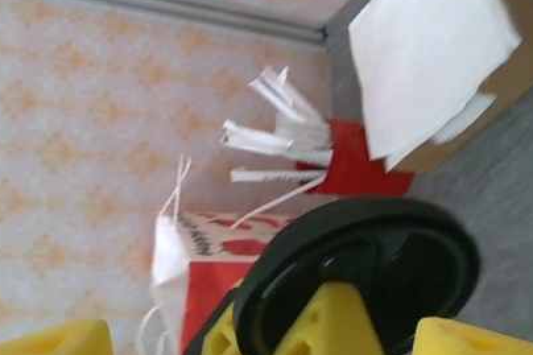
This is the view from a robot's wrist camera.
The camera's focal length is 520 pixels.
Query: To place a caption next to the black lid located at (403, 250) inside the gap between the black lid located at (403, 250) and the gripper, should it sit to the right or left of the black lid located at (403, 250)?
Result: Left.
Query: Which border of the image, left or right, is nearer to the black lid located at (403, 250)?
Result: Right.
